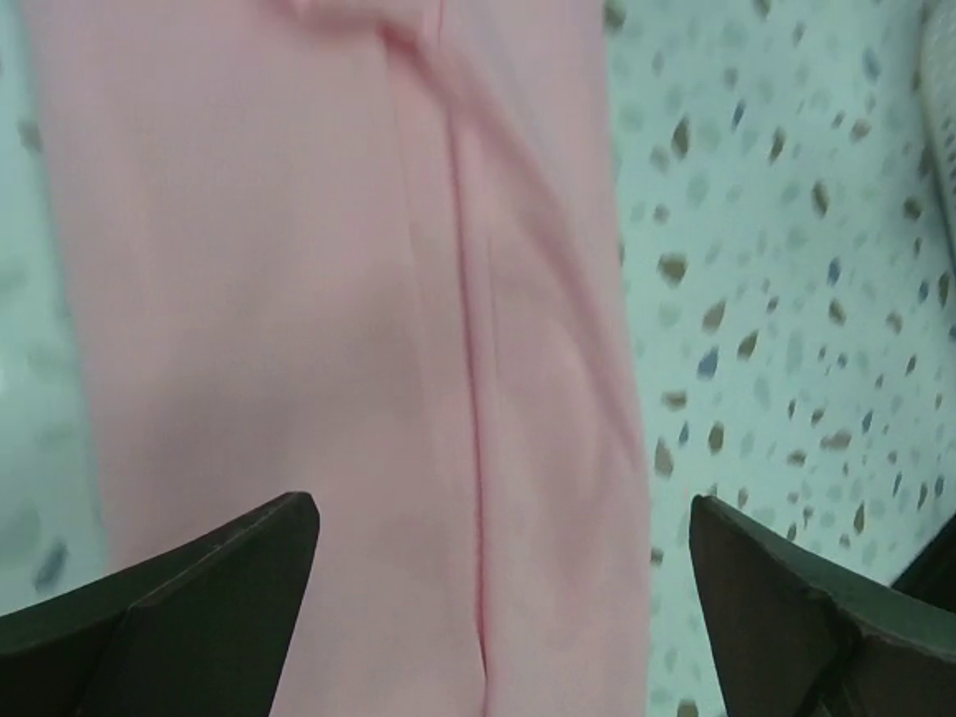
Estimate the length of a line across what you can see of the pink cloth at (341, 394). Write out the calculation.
Real size ≈ 22.6 cm
Opposite edges: (95, 418), (630, 366)
Size in pixels = √((630 - 95)² + (418 - 366)²) = 538 px
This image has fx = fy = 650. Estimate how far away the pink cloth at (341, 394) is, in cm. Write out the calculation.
Depth = focal length · real size / size in pixels = 650 · 22.6 / 538 = 27.3 cm
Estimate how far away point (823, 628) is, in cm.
8.1
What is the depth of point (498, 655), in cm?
29.7
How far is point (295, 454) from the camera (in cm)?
24.6
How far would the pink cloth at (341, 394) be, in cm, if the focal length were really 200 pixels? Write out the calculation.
Depth = focal length · real size / size in pixels = 200 · 22.6 / 538 = 8.4 cm
